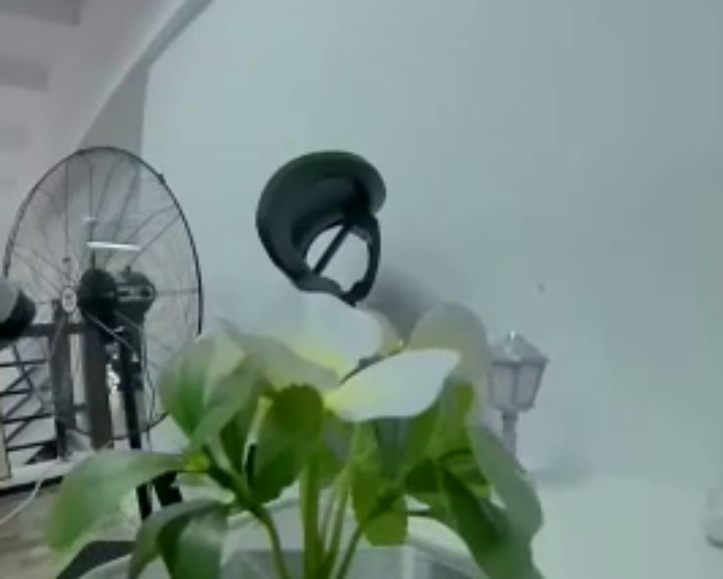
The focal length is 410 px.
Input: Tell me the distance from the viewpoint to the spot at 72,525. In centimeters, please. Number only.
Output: 7.7
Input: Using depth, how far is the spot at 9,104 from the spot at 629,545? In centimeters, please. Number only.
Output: 500.7
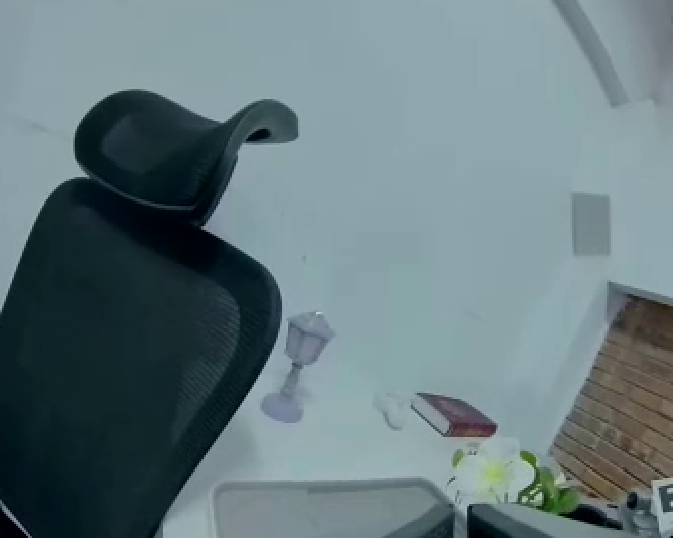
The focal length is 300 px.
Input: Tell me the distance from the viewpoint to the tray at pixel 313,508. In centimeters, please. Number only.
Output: 27.6
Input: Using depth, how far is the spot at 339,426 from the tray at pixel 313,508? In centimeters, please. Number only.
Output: 26.0
